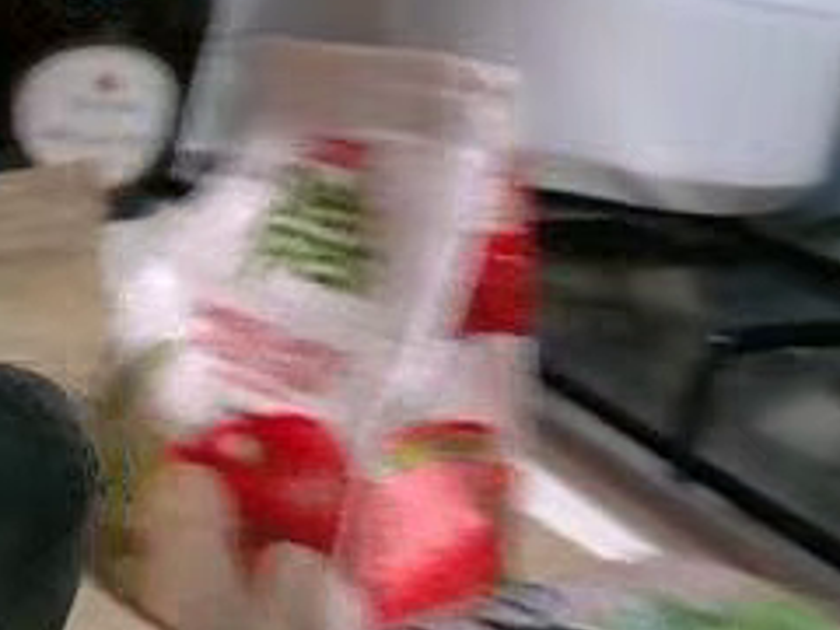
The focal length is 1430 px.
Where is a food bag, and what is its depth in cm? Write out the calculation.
Location: (313, 404)
Endpoints: (115, 342), (530, 376)
Size in the image = sqrt((530 - 115)^2 + (376 - 342)^2) = 416 px
Real size: about 7.8 cm
Depth = focal length * real size / size in the image = 1430 * 7.8 / 416 = 26.8 cm
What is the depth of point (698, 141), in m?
0.49
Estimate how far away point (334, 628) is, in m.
0.24
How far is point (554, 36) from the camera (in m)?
0.48
